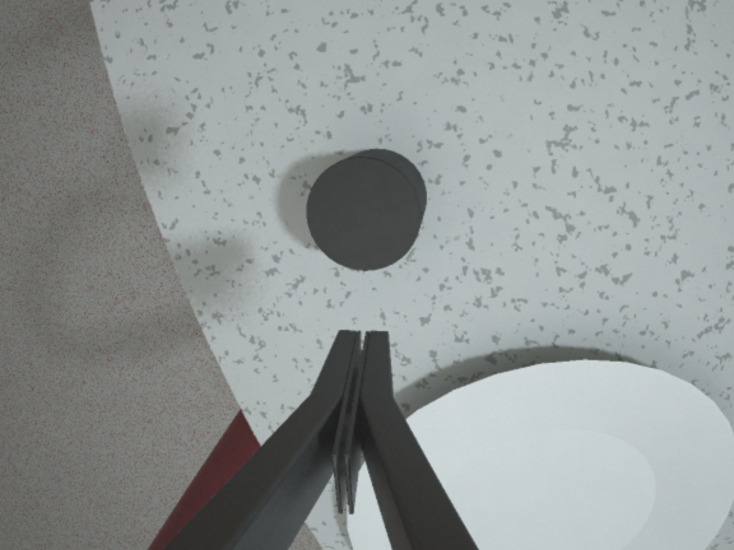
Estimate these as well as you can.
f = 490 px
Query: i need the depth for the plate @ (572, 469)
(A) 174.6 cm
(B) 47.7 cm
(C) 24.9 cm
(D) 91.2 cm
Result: C
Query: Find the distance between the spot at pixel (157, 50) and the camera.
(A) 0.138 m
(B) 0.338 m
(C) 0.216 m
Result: C
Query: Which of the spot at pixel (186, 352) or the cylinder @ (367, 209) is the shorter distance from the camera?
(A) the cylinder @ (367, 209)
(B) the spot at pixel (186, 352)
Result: A
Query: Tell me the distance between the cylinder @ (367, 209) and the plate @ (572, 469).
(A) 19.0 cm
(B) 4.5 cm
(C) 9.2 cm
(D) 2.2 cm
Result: A
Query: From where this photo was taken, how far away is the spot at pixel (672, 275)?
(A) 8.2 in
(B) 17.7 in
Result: A
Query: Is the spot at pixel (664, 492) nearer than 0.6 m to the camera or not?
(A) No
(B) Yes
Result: B
